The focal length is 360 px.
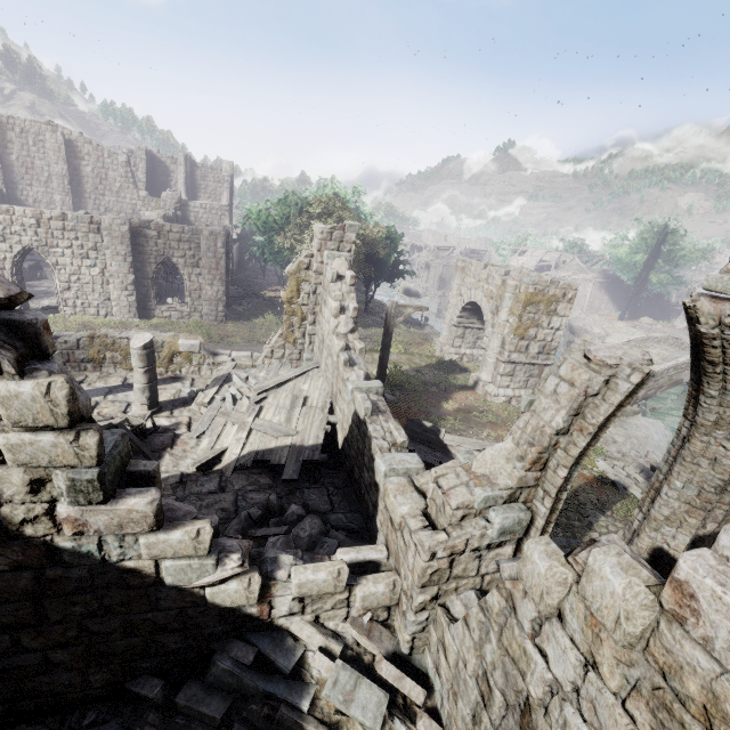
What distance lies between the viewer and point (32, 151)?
108 feet

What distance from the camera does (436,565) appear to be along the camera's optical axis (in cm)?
436

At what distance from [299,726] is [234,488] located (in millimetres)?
4842

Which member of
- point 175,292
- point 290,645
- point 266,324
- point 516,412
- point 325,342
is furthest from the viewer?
point 175,292

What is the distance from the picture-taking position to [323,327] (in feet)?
39.0

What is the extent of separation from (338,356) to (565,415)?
258 inches

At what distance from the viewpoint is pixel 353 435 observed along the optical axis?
8516 millimetres

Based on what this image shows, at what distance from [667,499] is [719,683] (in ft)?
17.5

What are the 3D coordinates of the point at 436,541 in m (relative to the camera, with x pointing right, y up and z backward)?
(0.85, -2.09, -4.34)

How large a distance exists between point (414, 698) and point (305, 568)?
6.75 ft

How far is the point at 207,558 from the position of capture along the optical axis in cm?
398

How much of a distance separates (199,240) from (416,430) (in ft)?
59.5

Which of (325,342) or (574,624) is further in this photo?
(325,342)

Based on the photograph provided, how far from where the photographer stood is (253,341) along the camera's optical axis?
2164cm

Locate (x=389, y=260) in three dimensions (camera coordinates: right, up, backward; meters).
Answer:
(2.06, 8.75, -30.61)

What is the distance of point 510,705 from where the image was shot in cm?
326

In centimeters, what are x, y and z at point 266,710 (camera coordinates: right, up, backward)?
(-110, -385, -407)

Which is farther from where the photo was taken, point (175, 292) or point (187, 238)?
point (175, 292)

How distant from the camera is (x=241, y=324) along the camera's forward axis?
2417 centimetres

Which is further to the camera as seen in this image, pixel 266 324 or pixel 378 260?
pixel 378 260

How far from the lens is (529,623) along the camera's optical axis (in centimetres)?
305

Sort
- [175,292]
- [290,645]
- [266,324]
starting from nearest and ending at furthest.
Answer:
[290,645] → [266,324] → [175,292]

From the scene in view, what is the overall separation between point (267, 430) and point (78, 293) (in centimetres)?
1932
